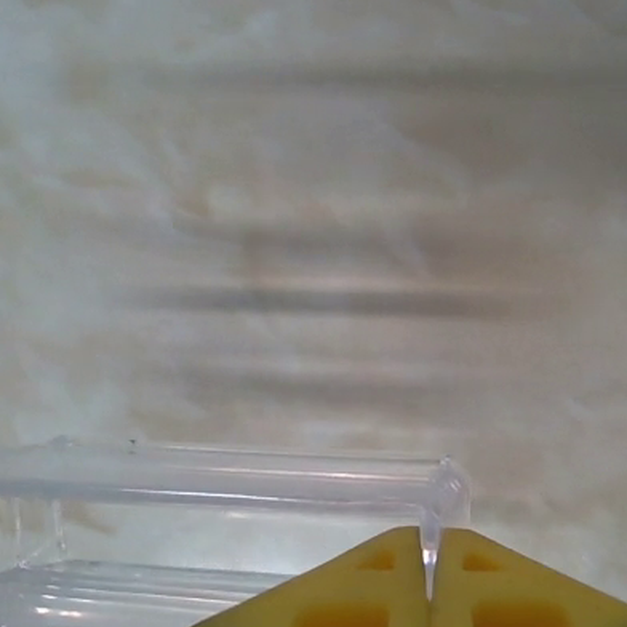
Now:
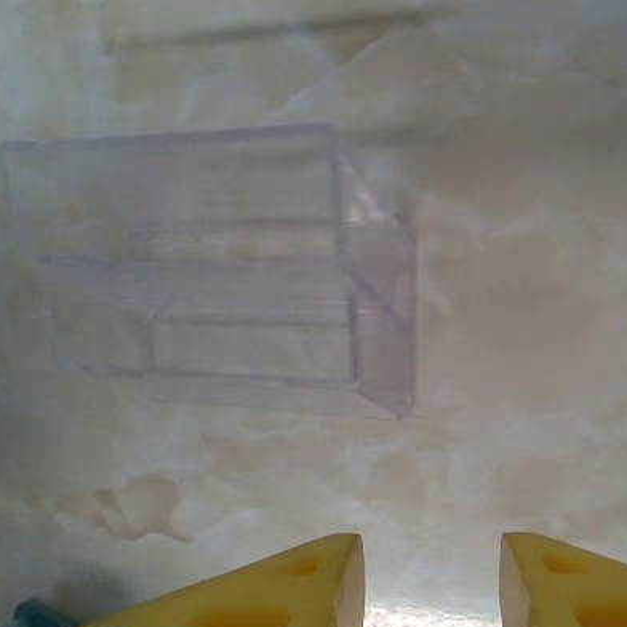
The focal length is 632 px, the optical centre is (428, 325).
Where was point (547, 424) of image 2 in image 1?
[530, 401]
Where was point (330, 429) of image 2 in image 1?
[288, 403]
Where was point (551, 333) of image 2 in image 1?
[538, 303]
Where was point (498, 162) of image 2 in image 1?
[488, 112]
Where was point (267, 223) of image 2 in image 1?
[220, 168]
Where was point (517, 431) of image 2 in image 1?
[497, 408]
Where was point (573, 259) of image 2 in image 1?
[566, 224]
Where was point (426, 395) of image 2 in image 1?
[398, 368]
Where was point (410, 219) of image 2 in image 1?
[387, 172]
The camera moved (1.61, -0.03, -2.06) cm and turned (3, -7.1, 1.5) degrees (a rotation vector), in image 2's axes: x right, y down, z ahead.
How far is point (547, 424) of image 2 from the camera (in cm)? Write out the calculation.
Match in image 1: (530, 401)
Lens distortion: small
Without the rotation = (530, 401) rotated by (-3, 7.1, -1.5) degrees = (616, 434)
Shift in x = 616 - 547 = 69 px
Pixels from centre = 616 - 428 = 188 px
Depth = (focal length * move right - pixels from centre * move ahead) / shift = (632 * 1.61 - 188 * (-2.06)) / 69 = (1017.52 - (-387.28)) / 69 = 1404.8 / 69 = 20.4 cm
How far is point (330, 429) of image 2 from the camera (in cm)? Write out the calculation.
Match in image 1: (288, 403)
Lens distortion: small
Without the rotation = (288, 403) rotated by (-3, 7.1, -1.5) degrees = (370, 438)
Shift in x = 370 - 330 = 40 px
Pixels from centre = 370 - 428 = -58 px
Depth = (focal length * move right - pixels from centre * move ahead) / shift = (632 * 1.61 - (-58) * (-2.06)) / 40 = (1017.52 - 119.48) / 40 = 898.04 / 40 = 22.5 cm
